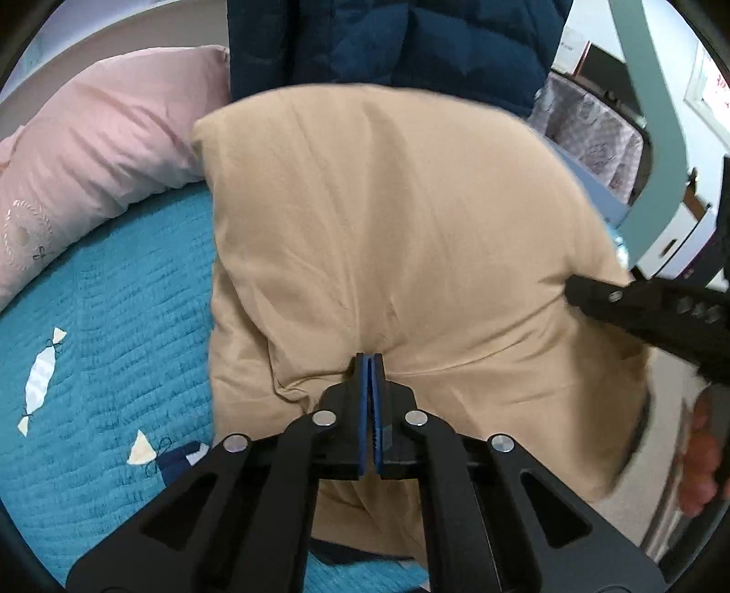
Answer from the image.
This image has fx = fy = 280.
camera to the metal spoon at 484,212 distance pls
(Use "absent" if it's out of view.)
absent
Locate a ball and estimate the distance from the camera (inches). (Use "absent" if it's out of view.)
absent
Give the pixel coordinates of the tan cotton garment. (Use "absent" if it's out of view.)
388,219
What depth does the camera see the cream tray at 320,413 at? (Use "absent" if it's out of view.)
absent
